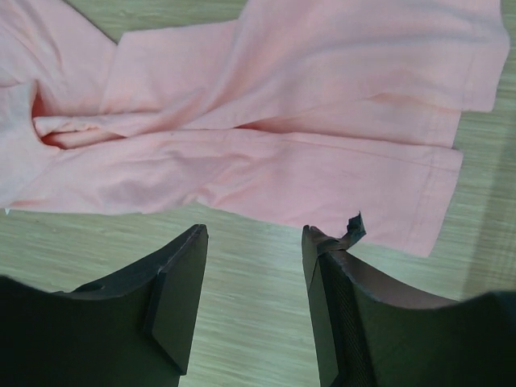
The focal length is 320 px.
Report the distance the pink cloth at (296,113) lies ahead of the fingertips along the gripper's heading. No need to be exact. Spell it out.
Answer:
seventeen centimetres
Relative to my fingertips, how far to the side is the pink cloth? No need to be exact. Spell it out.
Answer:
four centimetres to the right
